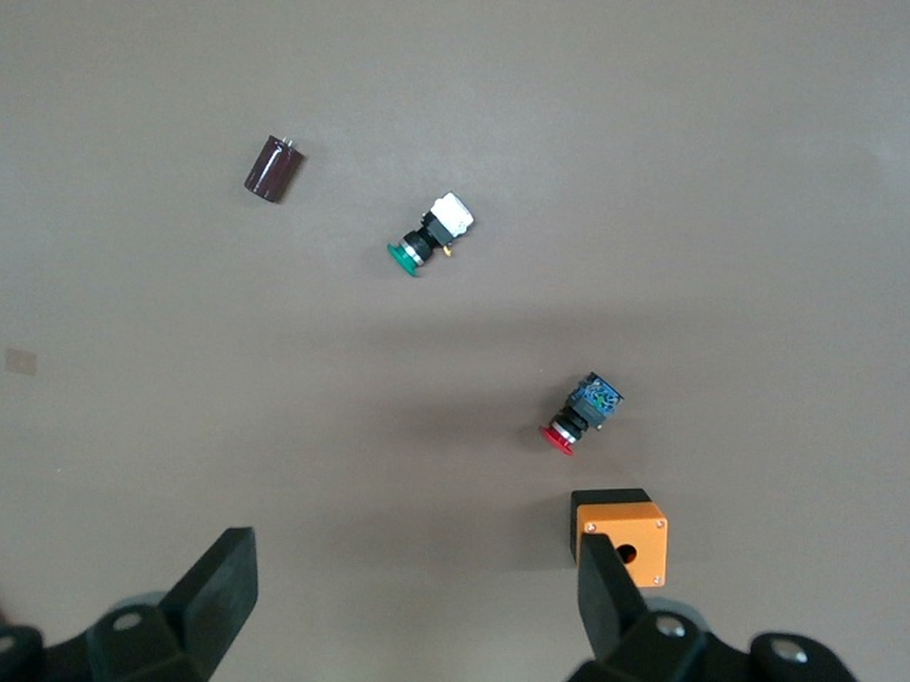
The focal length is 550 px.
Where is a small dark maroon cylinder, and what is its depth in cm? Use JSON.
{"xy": [276, 164], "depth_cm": 47.7}
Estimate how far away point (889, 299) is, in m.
0.529
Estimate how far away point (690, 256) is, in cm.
52.0
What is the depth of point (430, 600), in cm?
59.2
